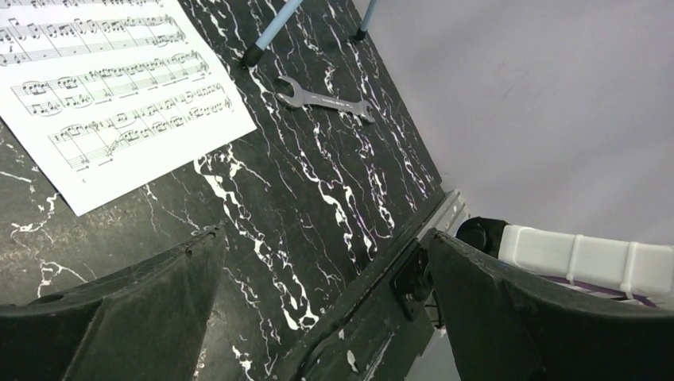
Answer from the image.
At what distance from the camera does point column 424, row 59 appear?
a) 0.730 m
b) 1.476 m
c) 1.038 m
a

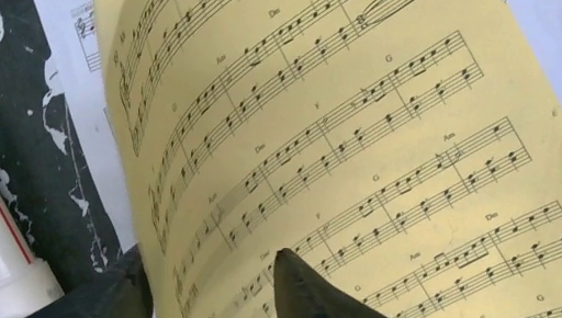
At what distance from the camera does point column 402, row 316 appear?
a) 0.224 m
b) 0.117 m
a

